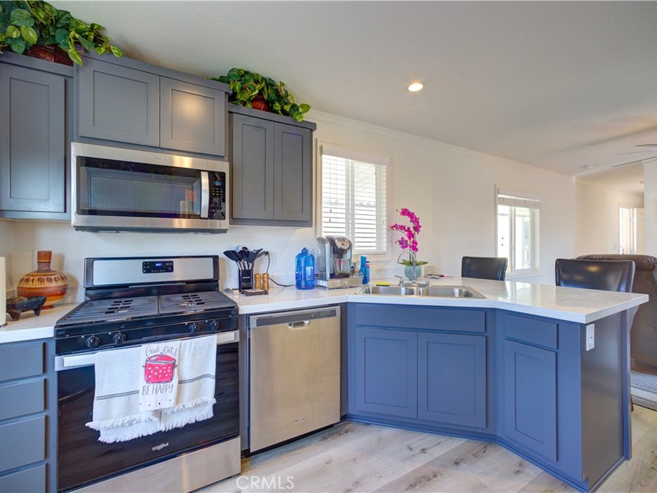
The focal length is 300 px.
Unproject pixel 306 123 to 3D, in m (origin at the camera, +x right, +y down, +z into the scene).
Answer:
(-0.17, -0.98, 2.38)

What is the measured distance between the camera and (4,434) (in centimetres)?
121

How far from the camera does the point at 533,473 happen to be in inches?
66.9

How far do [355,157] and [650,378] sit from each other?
3.44m

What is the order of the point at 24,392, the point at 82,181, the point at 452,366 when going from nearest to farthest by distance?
the point at 24,392
the point at 82,181
the point at 452,366

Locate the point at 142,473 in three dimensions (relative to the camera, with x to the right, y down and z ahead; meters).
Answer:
(-0.90, 1.09, 1.44)

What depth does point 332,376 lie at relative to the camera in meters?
2.03

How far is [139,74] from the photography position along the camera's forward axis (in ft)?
5.72

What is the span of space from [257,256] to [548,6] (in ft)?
7.54

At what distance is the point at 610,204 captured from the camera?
667 cm

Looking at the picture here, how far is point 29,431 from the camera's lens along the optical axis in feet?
4.11

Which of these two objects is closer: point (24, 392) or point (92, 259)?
point (24, 392)

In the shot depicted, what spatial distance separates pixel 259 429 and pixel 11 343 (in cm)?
125

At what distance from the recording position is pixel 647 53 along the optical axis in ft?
6.49

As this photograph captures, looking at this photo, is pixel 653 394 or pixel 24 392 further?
pixel 653 394

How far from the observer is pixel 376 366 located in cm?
206

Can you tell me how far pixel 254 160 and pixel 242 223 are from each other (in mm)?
465

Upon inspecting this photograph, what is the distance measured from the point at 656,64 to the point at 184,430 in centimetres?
377

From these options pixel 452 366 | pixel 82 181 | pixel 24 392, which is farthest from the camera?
pixel 452 366

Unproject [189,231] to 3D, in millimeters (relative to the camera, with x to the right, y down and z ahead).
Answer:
(-950, -101, 2046)

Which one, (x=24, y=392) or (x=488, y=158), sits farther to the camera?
(x=488, y=158)

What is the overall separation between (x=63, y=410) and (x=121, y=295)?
726mm

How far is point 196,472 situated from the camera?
1.56 meters
